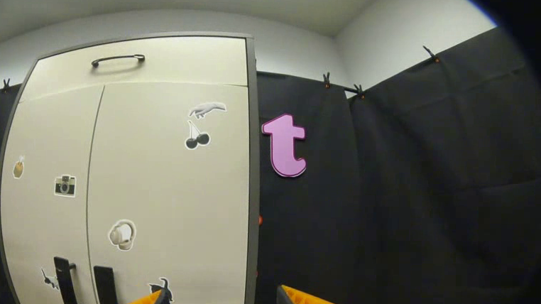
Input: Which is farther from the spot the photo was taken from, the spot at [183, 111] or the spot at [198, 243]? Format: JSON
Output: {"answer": "spot at [183, 111]"}
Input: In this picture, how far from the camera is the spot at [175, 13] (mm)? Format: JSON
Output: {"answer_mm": 1579}
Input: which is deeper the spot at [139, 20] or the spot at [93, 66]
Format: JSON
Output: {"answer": "spot at [139, 20]"}
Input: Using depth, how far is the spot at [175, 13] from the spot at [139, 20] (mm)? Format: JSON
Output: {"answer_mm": 334}
